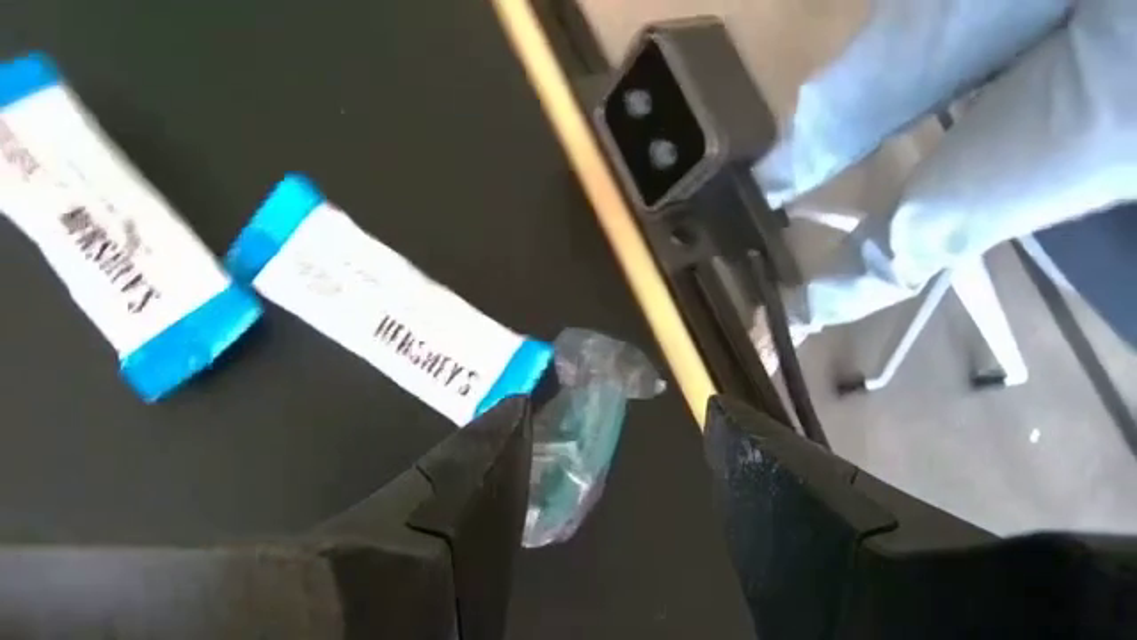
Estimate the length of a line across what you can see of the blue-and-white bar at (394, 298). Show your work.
Real size ≈ 2.9 cm
Opposite edges: (357, 353), (415, 268)
Size in the image = √((415 − 357)² + (353 − 268)²) = 103 px
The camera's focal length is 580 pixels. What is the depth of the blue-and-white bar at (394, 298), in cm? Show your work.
Depth = focal length × real size ÷ size in the image = 580 × 2.9 ÷ 103 = 16.3 cm
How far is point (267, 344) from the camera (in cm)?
15.9
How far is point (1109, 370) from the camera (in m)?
1.479
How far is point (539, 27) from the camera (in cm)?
21.4
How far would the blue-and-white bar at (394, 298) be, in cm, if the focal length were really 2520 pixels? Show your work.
Depth = focal length × real size ÷ size in the image = 2520 × 2.9 ÷ 103 = 71.0 cm
